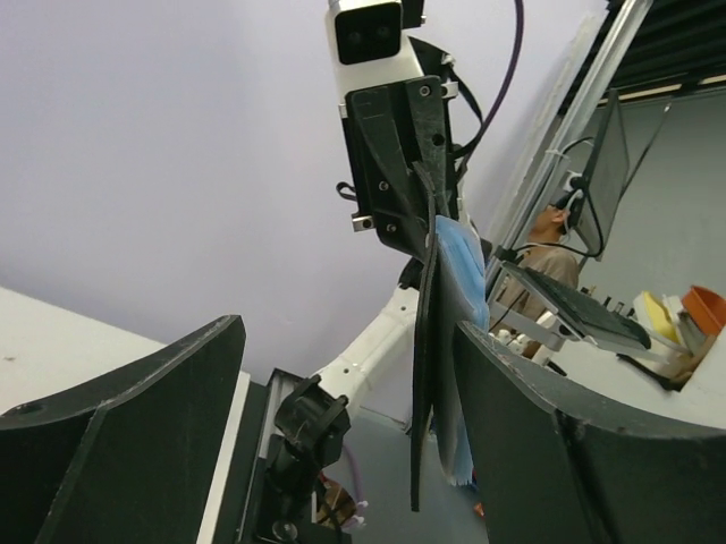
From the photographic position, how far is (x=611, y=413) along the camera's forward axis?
2.87 inches

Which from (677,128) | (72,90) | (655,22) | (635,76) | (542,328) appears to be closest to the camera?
(72,90)

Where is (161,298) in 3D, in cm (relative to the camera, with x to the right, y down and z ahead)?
(-36.4, 3.9, 81.3)

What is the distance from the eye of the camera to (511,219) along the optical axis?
32.68 inches

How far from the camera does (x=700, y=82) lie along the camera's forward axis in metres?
3.275

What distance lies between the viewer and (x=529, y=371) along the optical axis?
0.097 m

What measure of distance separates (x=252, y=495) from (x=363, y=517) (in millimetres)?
158

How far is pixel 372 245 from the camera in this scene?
2.728ft

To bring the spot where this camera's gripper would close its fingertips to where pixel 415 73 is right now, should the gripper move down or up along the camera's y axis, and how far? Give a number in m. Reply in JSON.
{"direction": "up", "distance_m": 0.154}

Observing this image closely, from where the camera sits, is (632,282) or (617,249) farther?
(617,249)

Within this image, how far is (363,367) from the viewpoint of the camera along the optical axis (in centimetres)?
56.7

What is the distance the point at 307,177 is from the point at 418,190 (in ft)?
1.833

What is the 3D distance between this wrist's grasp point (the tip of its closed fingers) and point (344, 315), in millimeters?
712

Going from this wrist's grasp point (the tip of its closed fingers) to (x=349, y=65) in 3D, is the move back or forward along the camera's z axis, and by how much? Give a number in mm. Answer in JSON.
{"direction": "forward", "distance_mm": 140}

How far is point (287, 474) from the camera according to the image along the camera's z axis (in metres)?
0.563

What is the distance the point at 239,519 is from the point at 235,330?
0.466m

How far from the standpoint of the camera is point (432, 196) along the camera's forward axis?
0.806 feet

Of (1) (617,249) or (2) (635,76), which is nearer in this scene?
(1) (617,249)

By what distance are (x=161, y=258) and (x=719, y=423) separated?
2495 millimetres

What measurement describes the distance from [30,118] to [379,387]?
0.774 metres

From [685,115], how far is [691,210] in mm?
927

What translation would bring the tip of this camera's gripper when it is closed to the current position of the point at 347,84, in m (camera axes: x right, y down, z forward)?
(-0.003, -0.144, 0.143)

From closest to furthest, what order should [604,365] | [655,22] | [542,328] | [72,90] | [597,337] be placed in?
[597,337]
[72,90]
[542,328]
[604,365]
[655,22]

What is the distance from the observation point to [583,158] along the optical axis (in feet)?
2.565

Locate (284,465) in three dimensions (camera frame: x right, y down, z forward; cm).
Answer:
(-9.7, 23.9, 56.5)

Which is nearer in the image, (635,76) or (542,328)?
(542,328)

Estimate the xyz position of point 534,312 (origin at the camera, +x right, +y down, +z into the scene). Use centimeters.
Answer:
(34.2, 6.9, 87.2)
